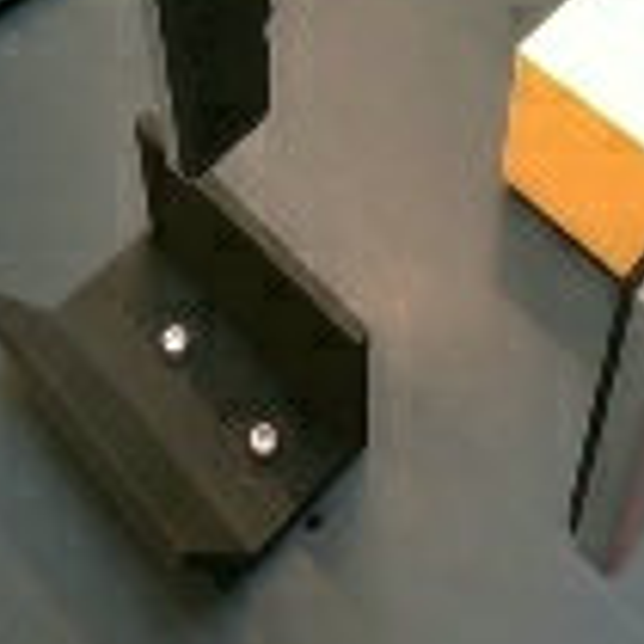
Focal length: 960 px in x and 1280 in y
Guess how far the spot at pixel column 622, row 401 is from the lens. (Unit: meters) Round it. Close to 0.12 m.
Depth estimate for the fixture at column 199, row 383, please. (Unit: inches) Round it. The depth is 14 in.
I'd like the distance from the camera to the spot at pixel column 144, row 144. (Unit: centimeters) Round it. Looks like 38 cm.
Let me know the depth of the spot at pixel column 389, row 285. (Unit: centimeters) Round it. The depth is 40 cm.
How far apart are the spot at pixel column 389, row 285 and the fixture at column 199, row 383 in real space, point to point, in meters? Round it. About 0.09 m, straight-line.
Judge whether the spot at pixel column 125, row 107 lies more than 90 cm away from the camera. nope
